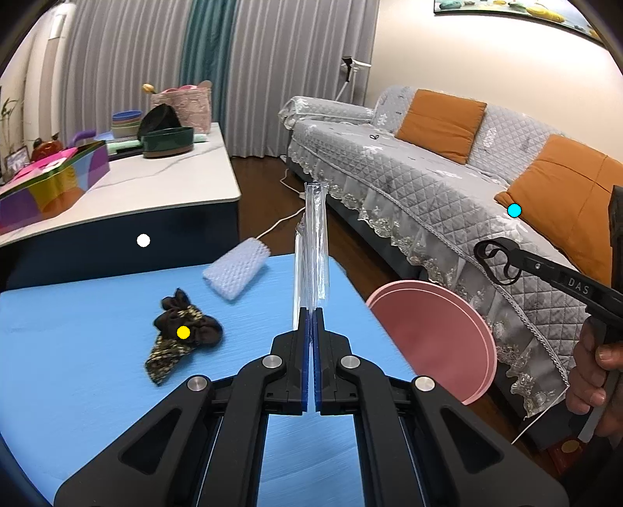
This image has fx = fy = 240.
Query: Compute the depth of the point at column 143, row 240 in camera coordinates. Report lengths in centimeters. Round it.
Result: 26 cm
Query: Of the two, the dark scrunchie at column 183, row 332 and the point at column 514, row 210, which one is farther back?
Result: the point at column 514, row 210
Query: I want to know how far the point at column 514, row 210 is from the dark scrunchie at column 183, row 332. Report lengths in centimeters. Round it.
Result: 71 cm
